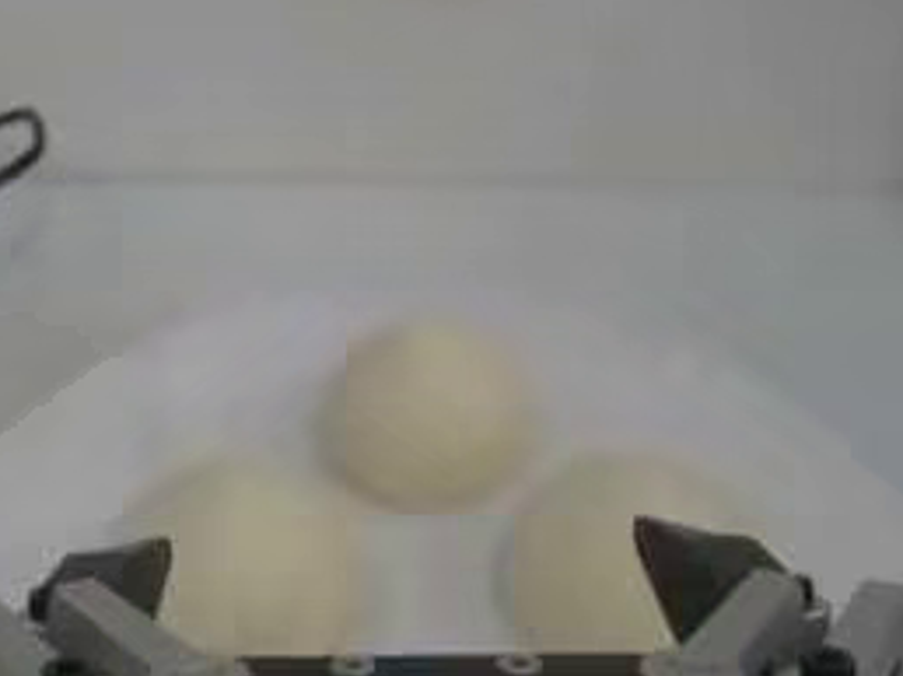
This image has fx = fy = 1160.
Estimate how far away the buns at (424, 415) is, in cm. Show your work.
Actual size ~ 8.3 cm
Opposite edges: (336, 371), (524, 465)
Apparent size = sqrt((524 - 336)**2 + (465 - 371)**2) = 210 px
Depth = focal length * actual size / apparent size = 1160 * 8.3 / 210 = 45.8 cm
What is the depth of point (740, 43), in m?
0.63
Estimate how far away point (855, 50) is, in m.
0.63
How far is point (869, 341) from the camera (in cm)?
54.0
